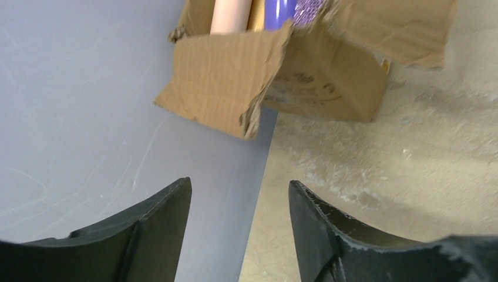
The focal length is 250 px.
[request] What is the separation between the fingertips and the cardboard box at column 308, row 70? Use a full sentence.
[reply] Right now, the cardboard box is 0.083 m from the gripper tips.
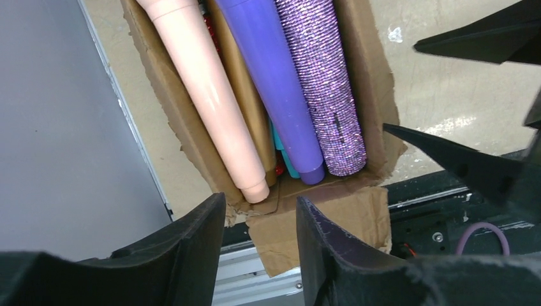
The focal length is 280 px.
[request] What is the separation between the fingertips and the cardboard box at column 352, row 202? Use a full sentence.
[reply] Right now, the cardboard box is 0.105 m from the gripper tips.
